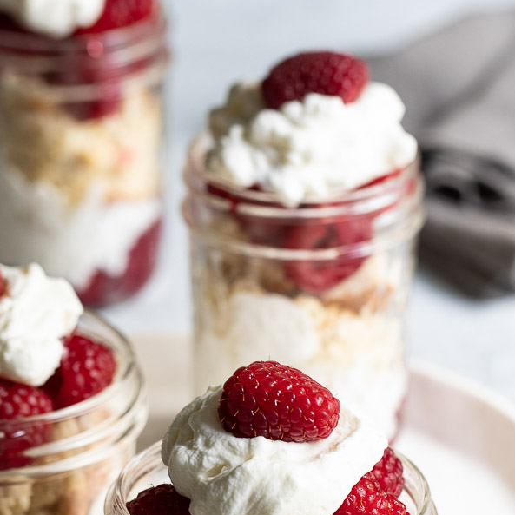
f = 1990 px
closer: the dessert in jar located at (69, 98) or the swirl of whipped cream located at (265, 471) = the swirl of whipped cream
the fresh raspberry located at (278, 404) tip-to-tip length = 1.0 inches
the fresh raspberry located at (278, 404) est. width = 0.6 inches
